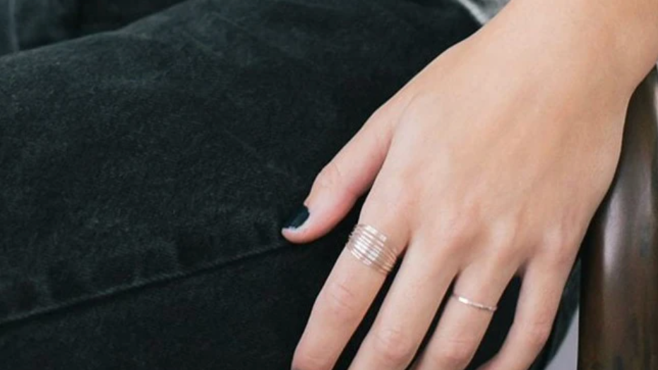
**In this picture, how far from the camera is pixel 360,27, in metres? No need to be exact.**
approx. 0.63 m

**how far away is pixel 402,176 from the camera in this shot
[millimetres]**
approx. 555 mm

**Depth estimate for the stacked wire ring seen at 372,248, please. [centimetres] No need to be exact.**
approx. 56 cm

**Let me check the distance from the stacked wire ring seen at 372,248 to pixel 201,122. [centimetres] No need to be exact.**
approx. 8 cm

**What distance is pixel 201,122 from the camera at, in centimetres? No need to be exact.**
approx. 57 cm

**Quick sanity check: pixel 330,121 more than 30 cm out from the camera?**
yes

